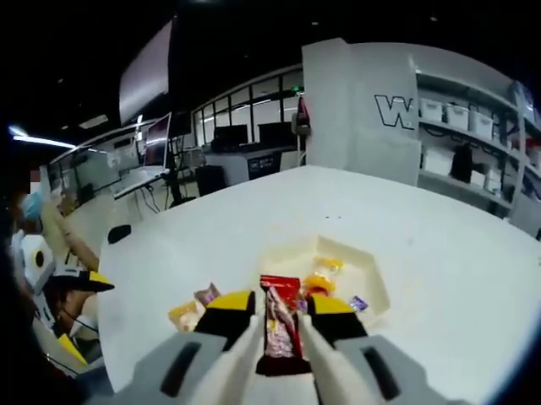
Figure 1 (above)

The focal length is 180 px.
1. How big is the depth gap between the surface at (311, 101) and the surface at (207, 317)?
2.143 metres.
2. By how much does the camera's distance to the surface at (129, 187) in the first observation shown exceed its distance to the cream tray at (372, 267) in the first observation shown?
0.229 metres.
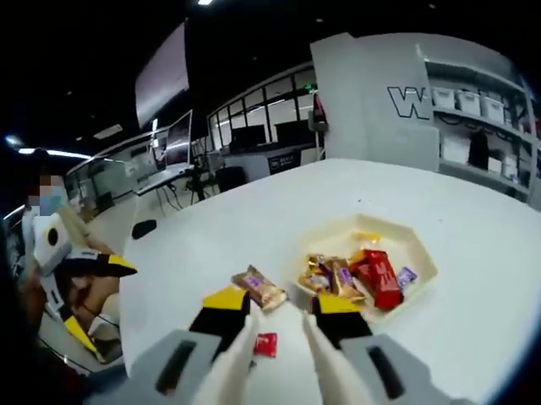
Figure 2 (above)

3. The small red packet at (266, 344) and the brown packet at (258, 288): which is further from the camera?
The brown packet.
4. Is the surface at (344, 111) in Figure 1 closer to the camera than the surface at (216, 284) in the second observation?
No.
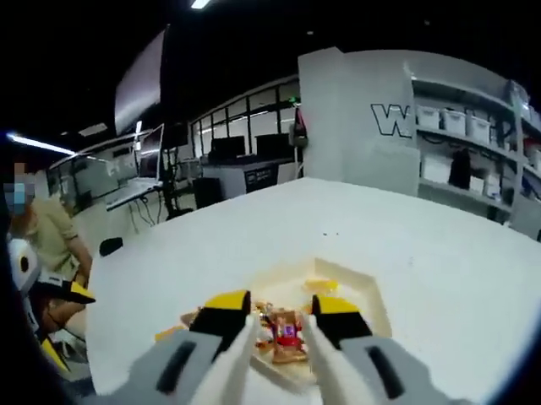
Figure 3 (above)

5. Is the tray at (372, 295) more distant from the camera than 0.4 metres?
No.
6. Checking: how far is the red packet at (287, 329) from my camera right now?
0.178 metres.
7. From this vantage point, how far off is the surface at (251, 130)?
3.833 metres.
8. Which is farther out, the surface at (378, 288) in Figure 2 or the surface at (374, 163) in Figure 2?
The surface at (374, 163) in Figure 2.
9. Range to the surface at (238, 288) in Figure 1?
0.267 metres.
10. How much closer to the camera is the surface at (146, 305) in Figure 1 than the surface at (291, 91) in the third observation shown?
2.696 metres.
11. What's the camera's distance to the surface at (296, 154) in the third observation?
2.551 metres.
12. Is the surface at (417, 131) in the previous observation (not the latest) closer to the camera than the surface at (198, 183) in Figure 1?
Yes.
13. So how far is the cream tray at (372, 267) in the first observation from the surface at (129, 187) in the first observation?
0.774 metres.
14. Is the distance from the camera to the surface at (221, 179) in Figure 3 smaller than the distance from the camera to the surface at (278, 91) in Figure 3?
Yes.
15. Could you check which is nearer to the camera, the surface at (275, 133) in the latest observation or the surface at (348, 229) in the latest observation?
The surface at (348, 229) in the latest observation.
